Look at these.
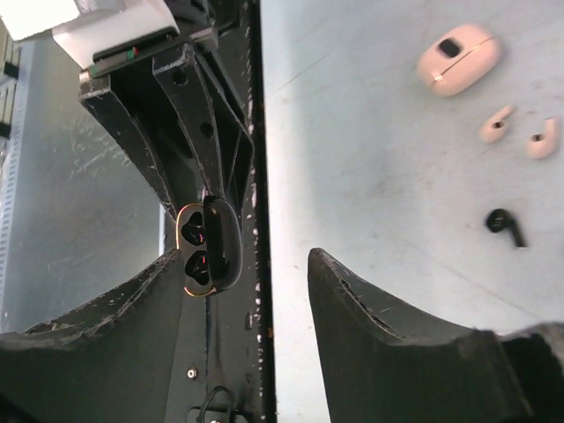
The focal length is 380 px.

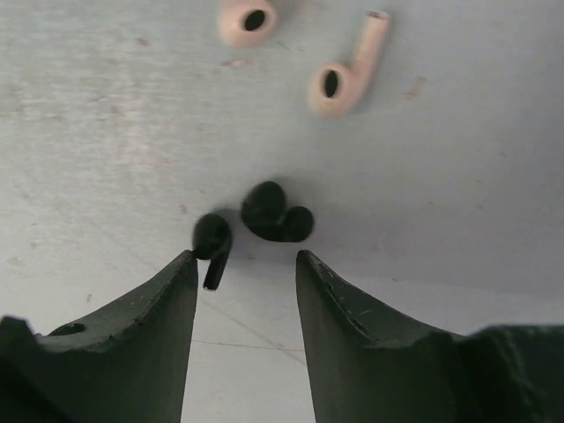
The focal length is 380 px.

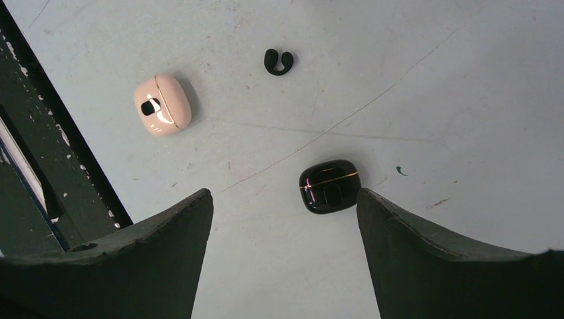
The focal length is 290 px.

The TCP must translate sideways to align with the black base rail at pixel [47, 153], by 236 millimetres left.
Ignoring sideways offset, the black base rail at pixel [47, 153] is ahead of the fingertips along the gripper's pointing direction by 104 millimetres.
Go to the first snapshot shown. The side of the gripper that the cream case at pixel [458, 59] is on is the right.
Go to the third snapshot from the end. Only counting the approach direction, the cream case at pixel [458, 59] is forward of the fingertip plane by 188 millimetres.
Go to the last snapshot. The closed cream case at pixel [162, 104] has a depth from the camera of 252 millimetres.
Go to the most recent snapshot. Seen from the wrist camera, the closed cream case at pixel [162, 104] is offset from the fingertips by 107 millimetres left.
